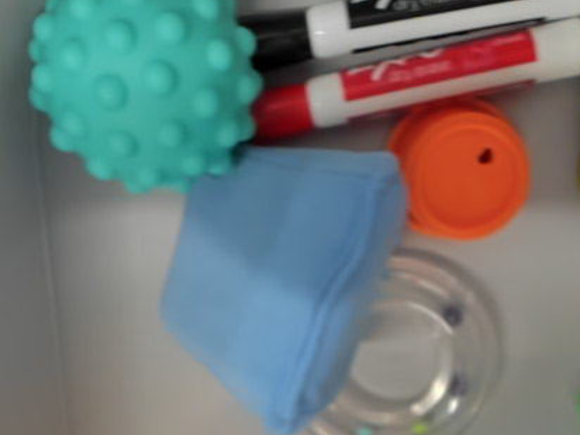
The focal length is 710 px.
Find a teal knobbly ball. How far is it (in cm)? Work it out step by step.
Position in the image: (144, 80)
Endpoints: (31, 83), (261, 83)
Size in the image = 261 - 31 = 230 px
True size ~ 6.5 cm
Depth = focal length * true size / size in the image = 710 * 6.5 / 230 = 20.1 cm
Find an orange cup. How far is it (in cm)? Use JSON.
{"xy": [463, 156], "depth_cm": 22.9}
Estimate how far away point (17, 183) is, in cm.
23.2
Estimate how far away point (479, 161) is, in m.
0.234
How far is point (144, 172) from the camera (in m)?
0.211
